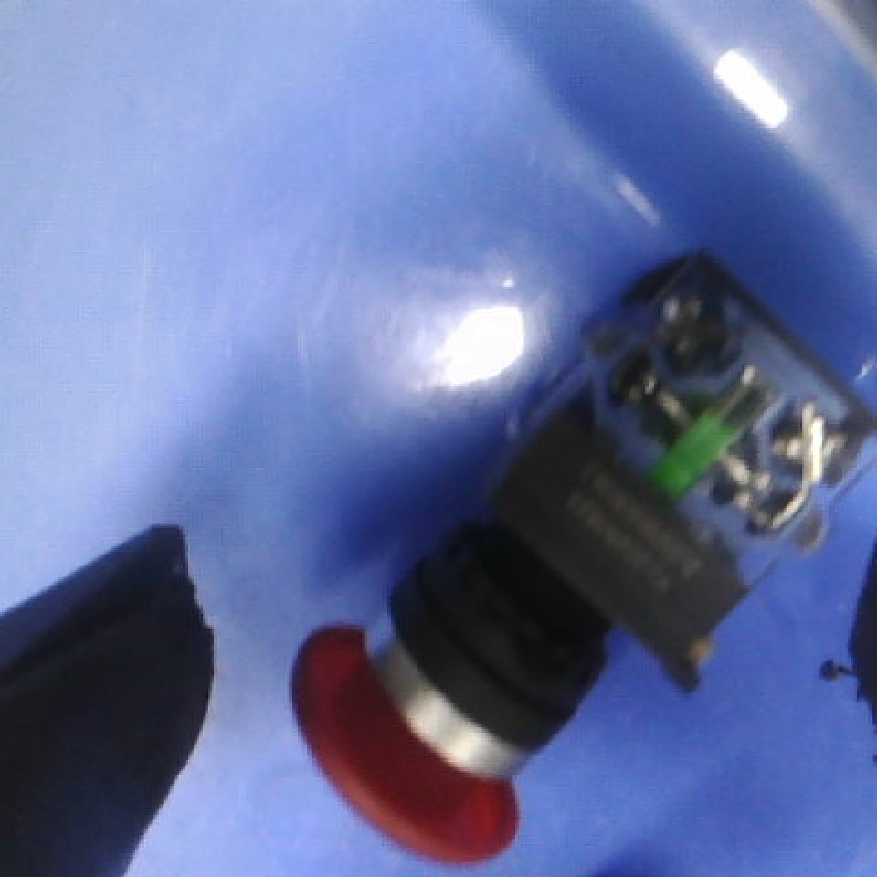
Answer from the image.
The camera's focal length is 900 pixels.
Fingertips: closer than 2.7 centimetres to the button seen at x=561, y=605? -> Yes.
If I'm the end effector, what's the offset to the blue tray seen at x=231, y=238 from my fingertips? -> Left by 4.2 centimetres, up by 4.9 centimetres, forward by 2.9 centimetres.
